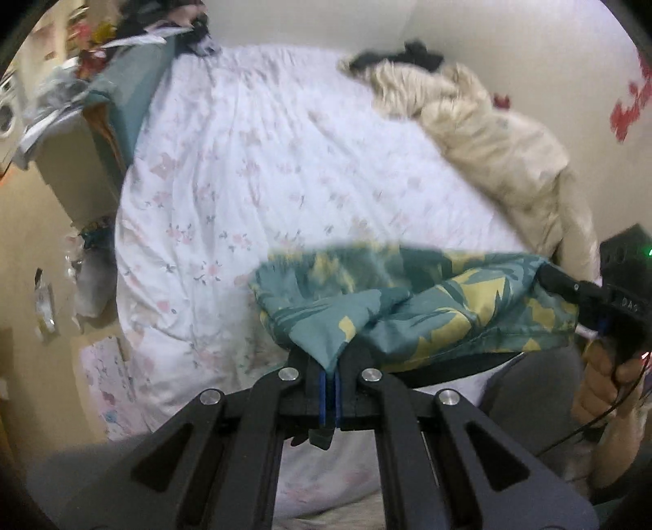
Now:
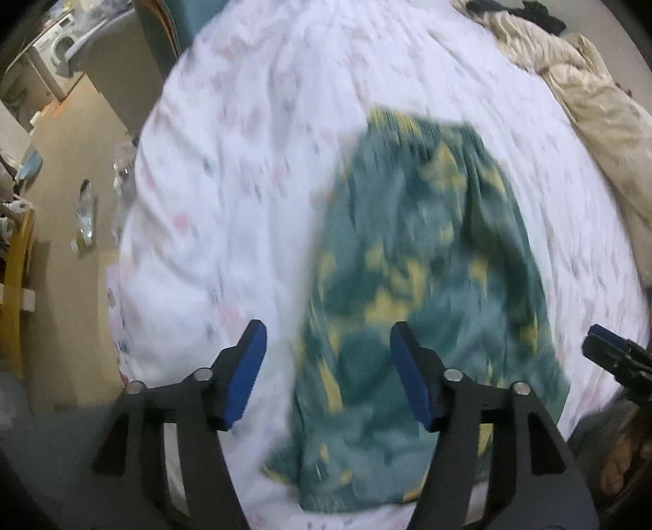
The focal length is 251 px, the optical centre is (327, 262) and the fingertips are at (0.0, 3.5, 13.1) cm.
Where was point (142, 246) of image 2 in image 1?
[142, 322]
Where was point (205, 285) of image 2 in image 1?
[186, 340]
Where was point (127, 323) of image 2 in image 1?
[142, 372]
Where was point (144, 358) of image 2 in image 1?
[160, 389]
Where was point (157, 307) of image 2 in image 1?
[163, 356]
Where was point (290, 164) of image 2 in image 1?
[218, 260]
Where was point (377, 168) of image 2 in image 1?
[274, 270]
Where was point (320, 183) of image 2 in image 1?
[238, 270]
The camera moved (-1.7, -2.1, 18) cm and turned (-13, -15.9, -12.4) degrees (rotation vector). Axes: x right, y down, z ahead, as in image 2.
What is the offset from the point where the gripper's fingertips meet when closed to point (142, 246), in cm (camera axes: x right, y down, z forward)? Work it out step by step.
Match in image 1: (142, 322)
Lens distortion: too large to triangulate
Depth ≈ 19.8 cm
Right of the camera ≈ -18.2 cm
Down from the camera ≈ -1.5 cm
From the fingertips = (right, down, depth) − fingertips = (-18.2, -1.5, 19.8) − (0.0, 3.5, 13.1) = (-18.2, -5.0, 6.7) cm
Between the fingers? no
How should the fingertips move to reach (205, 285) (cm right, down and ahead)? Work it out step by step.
Match in image 1: (186, 340)
Lens distortion: too large to triangulate
Depth ≈ 20.7 cm
Right of the camera ≈ -11.0 cm
Down from the camera ≈ 2.1 cm
From the fingertips = (right, down, depth) − fingertips = (-11.0, 2.1, 20.7) − (0.0, 3.5, 13.1) = (-11.0, -1.4, 7.6) cm
Between the fingers? no
